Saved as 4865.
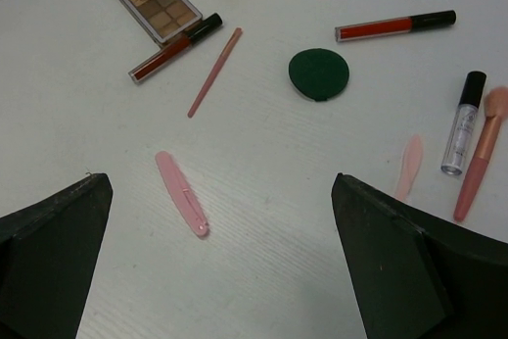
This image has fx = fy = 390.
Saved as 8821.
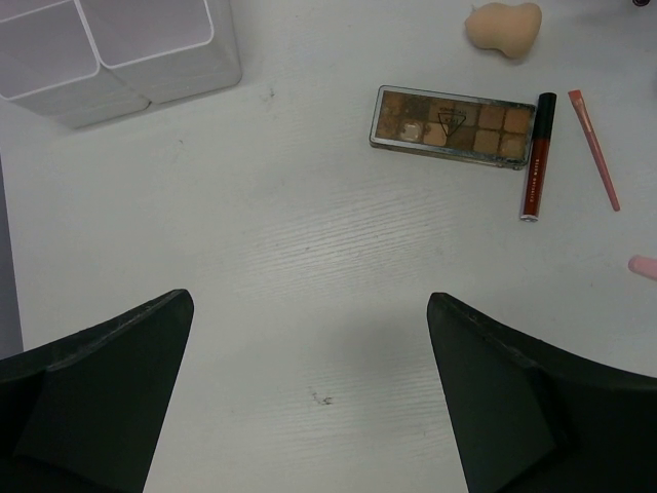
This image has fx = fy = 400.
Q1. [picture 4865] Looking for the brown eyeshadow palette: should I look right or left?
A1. Left.

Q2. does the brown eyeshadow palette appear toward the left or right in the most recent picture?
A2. Right.

